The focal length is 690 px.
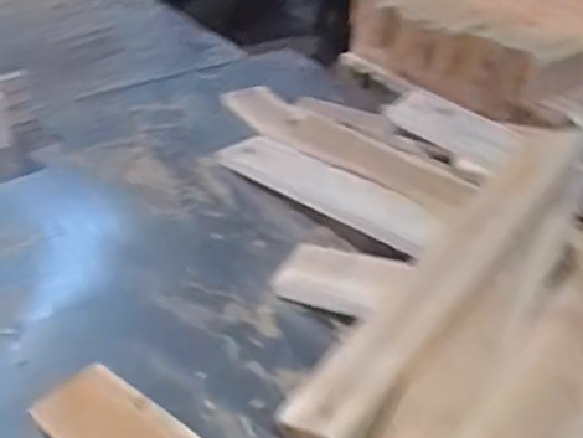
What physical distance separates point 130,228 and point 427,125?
0.503 meters

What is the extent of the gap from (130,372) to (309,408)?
0.187 metres

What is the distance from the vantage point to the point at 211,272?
821 mm

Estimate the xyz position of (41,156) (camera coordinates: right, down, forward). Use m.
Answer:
(-0.380, -0.094, 1.038)

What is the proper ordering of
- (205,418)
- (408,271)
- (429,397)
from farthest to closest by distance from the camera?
(408,271) > (205,418) > (429,397)

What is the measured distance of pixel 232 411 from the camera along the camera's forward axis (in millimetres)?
664

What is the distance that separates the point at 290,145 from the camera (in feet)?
3.454

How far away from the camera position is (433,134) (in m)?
1.111

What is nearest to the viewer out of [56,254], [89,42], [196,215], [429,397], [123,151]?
[429,397]

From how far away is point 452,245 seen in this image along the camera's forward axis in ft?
2.414

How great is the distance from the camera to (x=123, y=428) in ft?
1.933

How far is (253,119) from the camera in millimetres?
1133

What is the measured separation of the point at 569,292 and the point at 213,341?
13.93 inches

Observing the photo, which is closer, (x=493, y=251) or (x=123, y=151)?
(x=493, y=251)

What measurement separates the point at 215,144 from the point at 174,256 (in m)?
0.291

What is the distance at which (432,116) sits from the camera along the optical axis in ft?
3.625

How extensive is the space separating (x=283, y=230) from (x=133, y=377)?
318 millimetres

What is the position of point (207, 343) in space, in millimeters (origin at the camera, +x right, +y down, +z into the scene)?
(-89, 132, 731)

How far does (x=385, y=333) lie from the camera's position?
26.02 inches

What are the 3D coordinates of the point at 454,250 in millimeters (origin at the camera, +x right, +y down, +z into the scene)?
(169, 32, 726)

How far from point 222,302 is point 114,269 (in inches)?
5.36

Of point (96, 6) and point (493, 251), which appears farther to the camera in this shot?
point (96, 6)

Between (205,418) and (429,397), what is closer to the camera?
(429,397)
